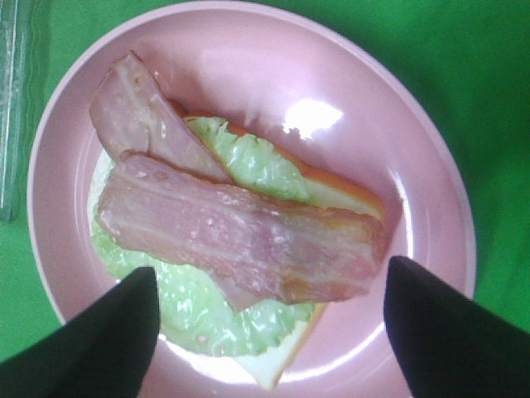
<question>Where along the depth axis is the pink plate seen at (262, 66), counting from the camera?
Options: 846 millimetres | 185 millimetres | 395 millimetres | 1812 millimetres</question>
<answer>185 millimetres</answer>
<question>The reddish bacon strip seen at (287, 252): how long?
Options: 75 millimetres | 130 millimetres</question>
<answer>130 millimetres</answer>
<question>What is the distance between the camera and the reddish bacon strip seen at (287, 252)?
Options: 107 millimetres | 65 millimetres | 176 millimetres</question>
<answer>176 millimetres</answer>
